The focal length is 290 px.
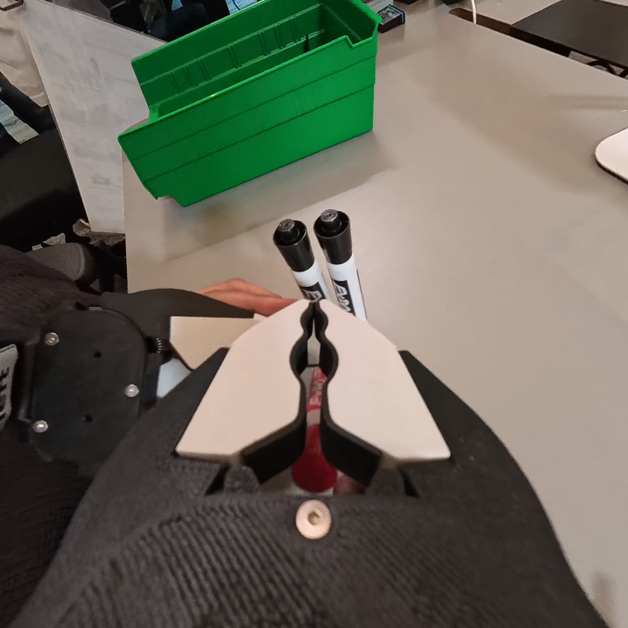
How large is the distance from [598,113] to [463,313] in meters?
0.268

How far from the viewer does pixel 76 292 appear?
24.0cm

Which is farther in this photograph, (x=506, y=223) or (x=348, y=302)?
(x=506, y=223)

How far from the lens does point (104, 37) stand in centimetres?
49.0

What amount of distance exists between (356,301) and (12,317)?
0.258 meters

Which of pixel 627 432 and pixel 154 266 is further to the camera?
pixel 154 266

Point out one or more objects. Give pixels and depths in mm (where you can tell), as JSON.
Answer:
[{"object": "green bin", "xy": [254, 97], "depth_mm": 297}, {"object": "red marker", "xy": [314, 433]}]

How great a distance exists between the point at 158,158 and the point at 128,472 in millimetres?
355

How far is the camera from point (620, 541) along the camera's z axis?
0.479ft

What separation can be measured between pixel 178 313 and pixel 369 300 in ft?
0.517

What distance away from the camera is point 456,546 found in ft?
0.153

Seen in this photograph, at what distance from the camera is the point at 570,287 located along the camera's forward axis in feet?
0.707

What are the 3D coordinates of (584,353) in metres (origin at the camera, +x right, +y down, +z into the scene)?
(0.180, 0.027, 0.192)

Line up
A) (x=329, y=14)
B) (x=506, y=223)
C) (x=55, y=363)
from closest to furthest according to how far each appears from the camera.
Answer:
(x=55, y=363) → (x=506, y=223) → (x=329, y=14)

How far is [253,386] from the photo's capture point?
0.082 m

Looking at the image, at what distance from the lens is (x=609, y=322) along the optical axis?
198 mm

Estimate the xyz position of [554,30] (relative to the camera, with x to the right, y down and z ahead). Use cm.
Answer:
(30.8, -36.4, 37.8)

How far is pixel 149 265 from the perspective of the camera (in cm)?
34.5
